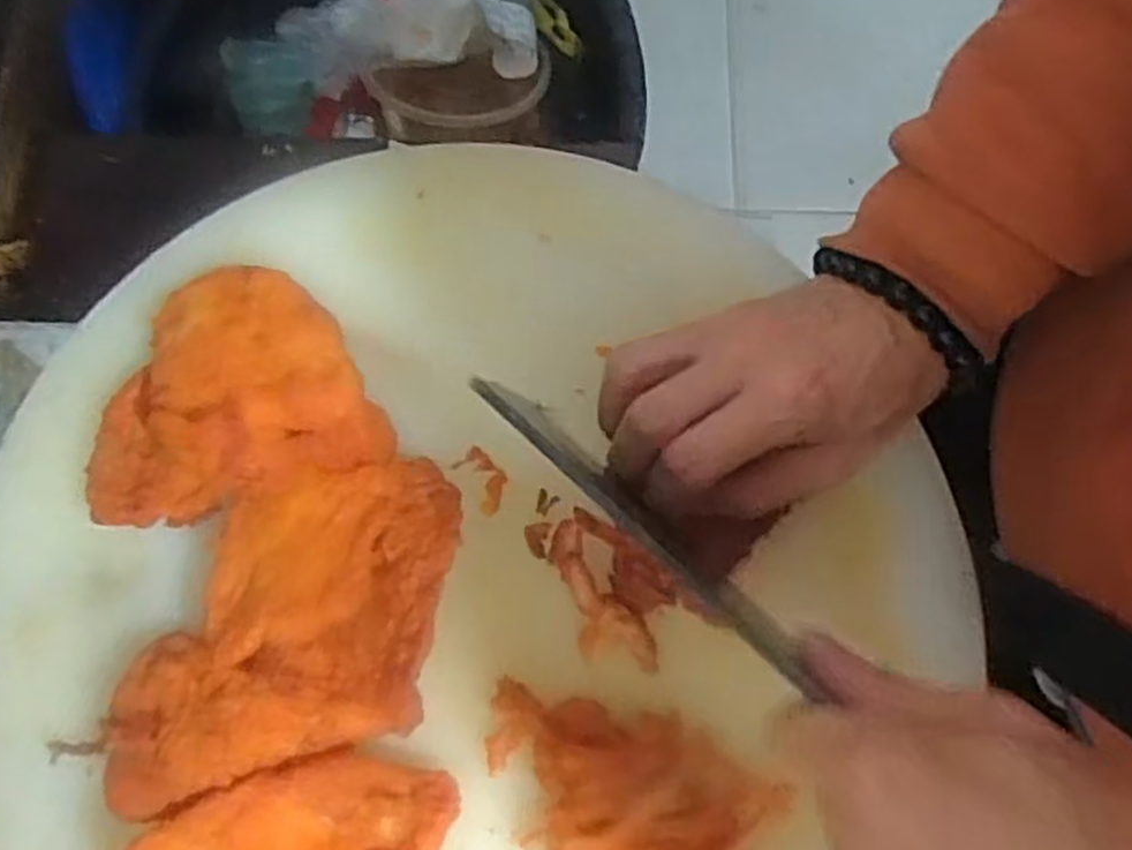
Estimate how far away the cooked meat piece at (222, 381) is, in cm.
37.6
